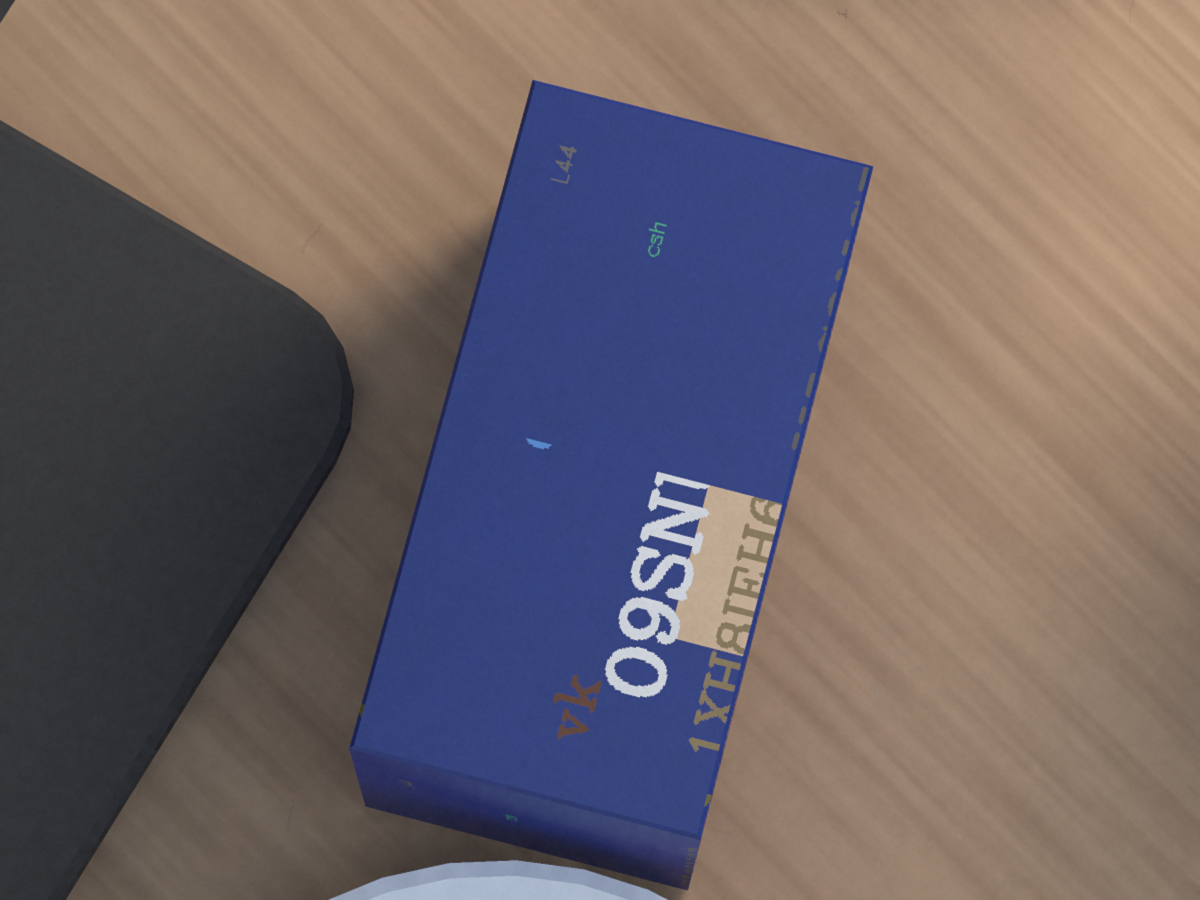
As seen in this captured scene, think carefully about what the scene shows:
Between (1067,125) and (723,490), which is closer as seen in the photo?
(723,490)

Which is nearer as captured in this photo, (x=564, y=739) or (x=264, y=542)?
(x=564, y=739)

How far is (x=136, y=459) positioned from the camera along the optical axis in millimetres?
982

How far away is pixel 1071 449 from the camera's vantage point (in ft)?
3.263

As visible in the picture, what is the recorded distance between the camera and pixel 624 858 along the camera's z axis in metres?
0.950

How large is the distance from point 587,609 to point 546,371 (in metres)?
0.046

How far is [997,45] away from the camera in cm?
101.2

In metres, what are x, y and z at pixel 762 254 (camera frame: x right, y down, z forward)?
(0.031, -0.037, 0.918)

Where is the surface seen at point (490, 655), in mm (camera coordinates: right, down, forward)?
(-20, 38, 902)

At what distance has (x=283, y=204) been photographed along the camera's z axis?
39.52 inches

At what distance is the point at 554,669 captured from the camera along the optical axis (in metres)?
0.901

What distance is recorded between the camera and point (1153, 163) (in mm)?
1007

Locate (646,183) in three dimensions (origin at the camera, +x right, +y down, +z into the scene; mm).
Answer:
(9, -51, 921)

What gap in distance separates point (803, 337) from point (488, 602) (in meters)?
0.079

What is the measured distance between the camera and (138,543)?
978mm

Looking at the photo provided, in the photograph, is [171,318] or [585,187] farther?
[171,318]

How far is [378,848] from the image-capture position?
0.976 metres

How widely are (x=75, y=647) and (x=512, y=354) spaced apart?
0.402ft

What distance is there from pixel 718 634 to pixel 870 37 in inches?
6.58

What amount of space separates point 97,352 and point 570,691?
14.5 centimetres

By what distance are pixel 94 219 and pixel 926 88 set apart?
176 mm
